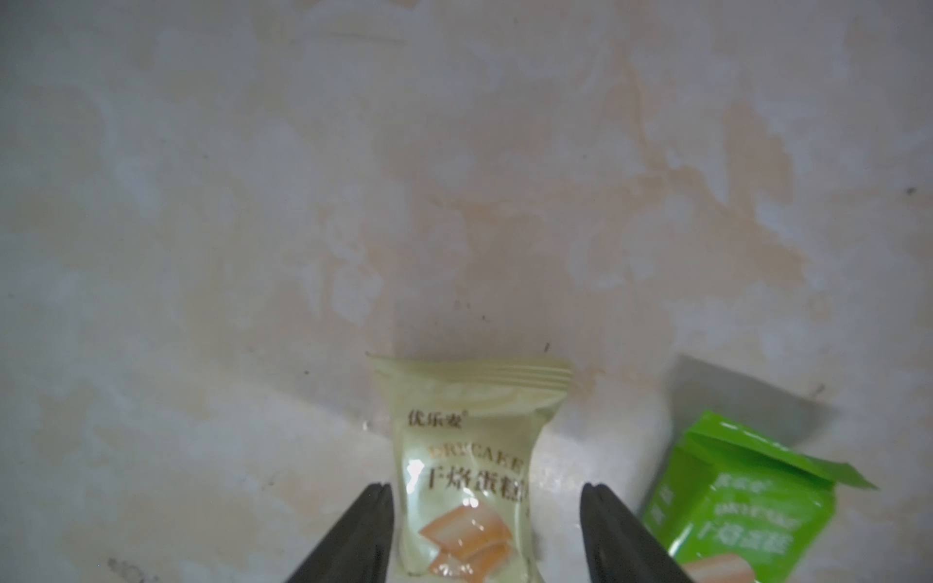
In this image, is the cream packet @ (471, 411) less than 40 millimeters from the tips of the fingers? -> yes
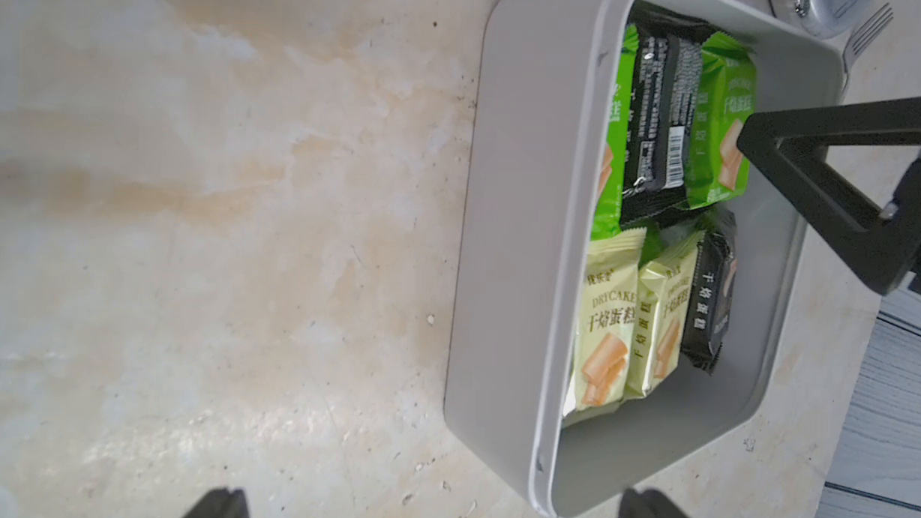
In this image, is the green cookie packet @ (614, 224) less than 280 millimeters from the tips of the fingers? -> yes
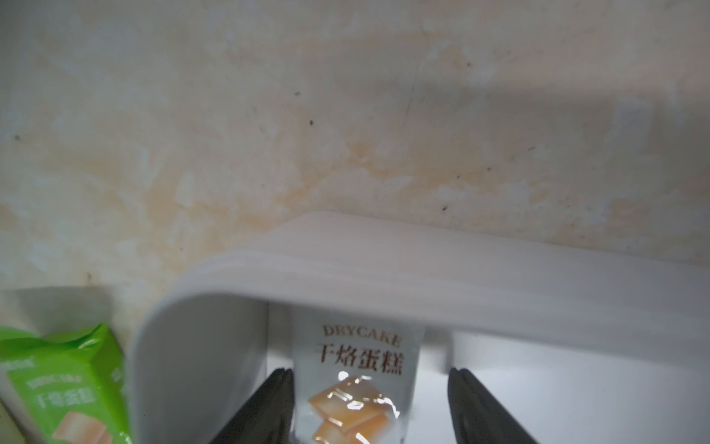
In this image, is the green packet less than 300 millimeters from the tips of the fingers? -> yes
